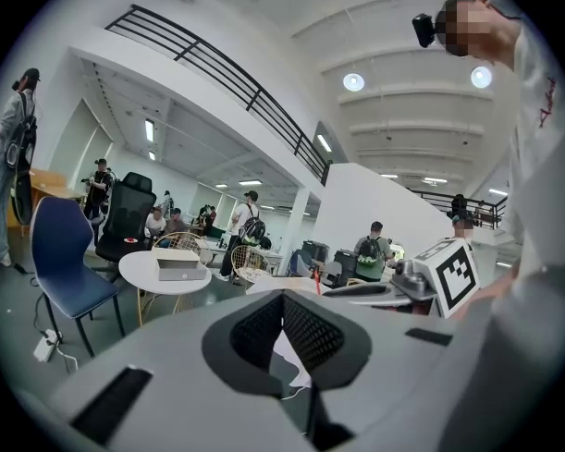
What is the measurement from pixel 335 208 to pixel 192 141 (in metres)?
4.294

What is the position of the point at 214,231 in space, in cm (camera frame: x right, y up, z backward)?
(-298.0, -25.3, -572.4)

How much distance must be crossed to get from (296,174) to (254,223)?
175.8 centimetres

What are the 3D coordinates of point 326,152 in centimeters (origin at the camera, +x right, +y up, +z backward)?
(200.8, 329.6, -569.1)

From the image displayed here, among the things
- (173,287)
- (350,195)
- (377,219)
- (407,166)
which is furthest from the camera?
(407,166)

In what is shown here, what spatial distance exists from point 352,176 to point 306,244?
2.524 metres

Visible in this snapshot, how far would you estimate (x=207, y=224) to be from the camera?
506.3 cm

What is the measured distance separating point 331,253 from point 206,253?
3020 millimetres

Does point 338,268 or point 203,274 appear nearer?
point 203,274

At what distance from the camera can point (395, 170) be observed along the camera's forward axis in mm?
5880

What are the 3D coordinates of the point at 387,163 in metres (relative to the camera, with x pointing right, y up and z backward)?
(5.452, 3.221, -5.814)

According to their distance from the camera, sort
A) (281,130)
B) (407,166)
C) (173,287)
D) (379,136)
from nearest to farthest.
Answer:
(173,287)
(281,130)
(379,136)
(407,166)

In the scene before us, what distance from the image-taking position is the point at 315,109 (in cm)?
346.6

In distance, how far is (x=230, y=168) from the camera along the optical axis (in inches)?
166.70

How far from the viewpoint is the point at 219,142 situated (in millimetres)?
2794

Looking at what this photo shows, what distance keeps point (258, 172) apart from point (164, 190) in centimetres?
433.4

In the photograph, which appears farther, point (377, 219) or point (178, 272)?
point (377, 219)

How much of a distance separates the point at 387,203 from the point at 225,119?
13.408 ft

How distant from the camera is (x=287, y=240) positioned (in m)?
3.506

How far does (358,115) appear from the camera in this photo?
416.9cm

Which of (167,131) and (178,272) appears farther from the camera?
(167,131)

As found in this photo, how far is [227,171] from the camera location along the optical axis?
14.949 feet

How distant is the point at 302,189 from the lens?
142.24 inches
